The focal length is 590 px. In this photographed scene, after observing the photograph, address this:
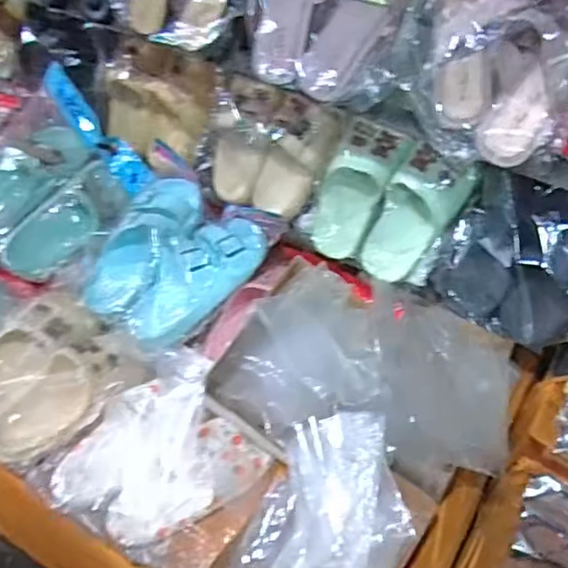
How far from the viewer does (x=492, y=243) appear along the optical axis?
0.749 metres

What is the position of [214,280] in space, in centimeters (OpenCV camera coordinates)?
(-10.0, -0.4, 84.6)

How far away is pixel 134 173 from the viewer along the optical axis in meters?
0.953

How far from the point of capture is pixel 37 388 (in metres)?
0.771

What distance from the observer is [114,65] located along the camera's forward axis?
0.940 meters

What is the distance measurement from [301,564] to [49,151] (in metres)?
0.723

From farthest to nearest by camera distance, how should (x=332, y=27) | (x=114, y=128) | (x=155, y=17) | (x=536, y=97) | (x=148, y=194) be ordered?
(x=114, y=128)
(x=148, y=194)
(x=155, y=17)
(x=332, y=27)
(x=536, y=97)

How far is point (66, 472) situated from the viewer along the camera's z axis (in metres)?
0.706

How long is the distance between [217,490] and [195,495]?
68 mm

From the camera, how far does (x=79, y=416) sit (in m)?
0.770

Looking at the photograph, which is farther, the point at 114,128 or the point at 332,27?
the point at 114,128

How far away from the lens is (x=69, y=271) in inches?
34.65

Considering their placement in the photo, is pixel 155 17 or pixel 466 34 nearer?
pixel 466 34

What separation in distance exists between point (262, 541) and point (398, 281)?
1.251 feet

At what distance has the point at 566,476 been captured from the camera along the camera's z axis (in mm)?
748

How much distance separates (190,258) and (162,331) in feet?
0.366

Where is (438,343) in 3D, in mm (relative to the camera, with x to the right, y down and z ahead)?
(201, 78, 765)

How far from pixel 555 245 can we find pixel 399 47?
286mm

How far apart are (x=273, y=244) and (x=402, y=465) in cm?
37.9

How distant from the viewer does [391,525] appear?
0.616 m

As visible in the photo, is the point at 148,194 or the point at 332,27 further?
the point at 148,194

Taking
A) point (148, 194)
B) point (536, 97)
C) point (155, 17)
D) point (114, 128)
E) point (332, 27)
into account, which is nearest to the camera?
point (536, 97)

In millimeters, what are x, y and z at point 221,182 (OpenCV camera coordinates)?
(-100, -163, 943)
